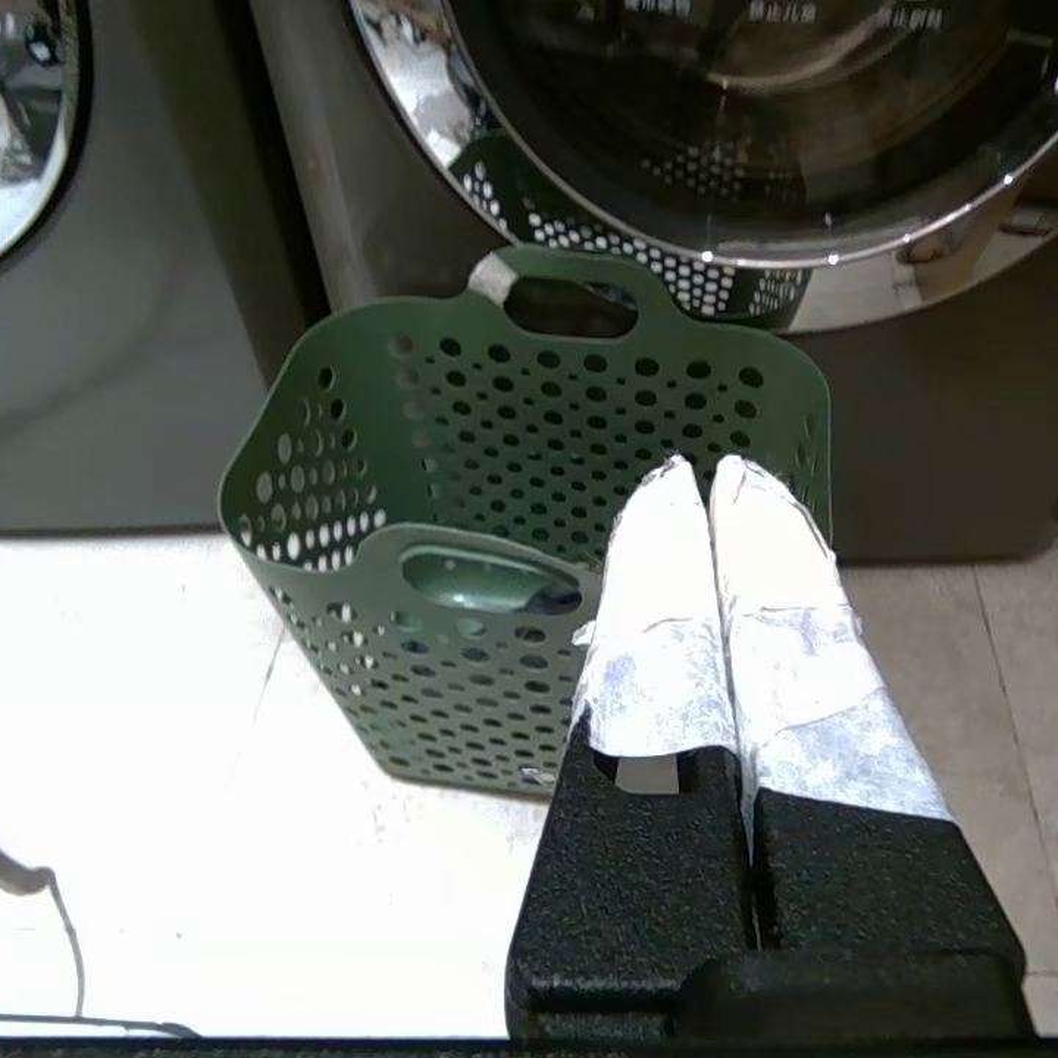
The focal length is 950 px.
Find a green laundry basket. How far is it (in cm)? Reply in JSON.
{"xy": [456, 438], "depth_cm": 78.8}
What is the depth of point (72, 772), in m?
0.779
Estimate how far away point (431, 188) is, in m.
0.646
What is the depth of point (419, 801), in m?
0.763
